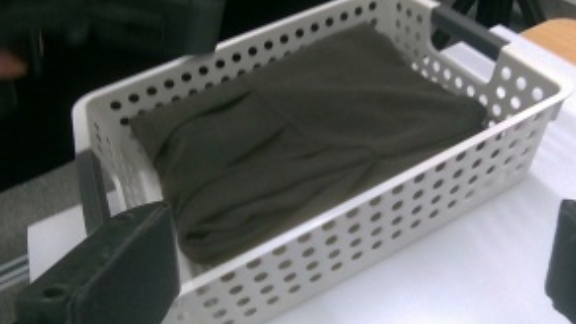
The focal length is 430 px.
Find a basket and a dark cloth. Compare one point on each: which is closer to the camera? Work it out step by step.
Basket: at (237, 293), depth ≈ 23.6 cm
Dark cloth: at (273, 145), depth ≈ 30.8 cm
Comparison: 23.6 < 30.8
Answer: basket
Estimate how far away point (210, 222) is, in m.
0.278
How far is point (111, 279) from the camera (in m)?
0.067
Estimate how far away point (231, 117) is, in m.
0.328
